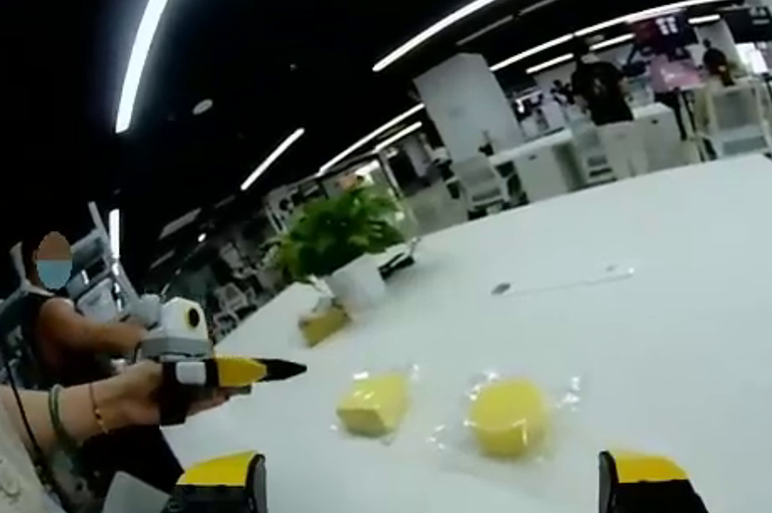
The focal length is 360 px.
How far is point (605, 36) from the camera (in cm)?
412.0
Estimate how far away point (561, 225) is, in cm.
81.9
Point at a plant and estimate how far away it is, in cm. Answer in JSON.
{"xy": [348, 225], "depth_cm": 88.4}
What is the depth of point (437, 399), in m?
0.454
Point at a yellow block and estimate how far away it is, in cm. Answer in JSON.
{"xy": [507, 416], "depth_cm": 31.6}
